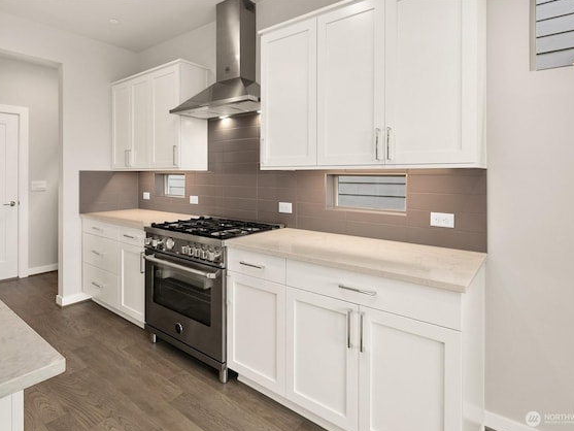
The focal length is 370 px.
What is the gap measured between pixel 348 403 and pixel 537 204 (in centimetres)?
139

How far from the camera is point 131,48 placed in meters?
4.13

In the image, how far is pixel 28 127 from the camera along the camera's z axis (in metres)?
4.76

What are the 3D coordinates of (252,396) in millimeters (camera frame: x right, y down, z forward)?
(-216, 1137, 2297)

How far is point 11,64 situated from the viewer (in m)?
4.56

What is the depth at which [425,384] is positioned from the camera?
1.61m

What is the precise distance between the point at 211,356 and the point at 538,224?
2078 mm

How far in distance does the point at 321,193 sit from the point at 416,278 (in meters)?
1.27

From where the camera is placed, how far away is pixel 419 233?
7.52 feet

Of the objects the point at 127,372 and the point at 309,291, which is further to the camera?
the point at 127,372

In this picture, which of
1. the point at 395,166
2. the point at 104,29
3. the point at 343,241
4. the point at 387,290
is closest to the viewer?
the point at 387,290

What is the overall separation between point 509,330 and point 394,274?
881 millimetres

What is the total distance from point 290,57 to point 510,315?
78.1 inches

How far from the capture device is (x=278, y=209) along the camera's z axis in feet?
9.80

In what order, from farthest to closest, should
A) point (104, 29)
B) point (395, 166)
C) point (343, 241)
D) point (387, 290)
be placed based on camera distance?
point (104, 29)
point (343, 241)
point (395, 166)
point (387, 290)

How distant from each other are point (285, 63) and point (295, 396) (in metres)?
2.04

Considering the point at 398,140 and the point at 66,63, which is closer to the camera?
the point at 398,140

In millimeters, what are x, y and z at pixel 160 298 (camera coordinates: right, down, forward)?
(-1005, 656, 2860)

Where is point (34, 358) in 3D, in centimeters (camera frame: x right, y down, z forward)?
(-53, 30, 75)

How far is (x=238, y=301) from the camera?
2334 mm

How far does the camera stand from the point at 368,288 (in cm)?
175

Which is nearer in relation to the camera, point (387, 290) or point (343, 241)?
point (387, 290)

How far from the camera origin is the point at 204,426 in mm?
2017
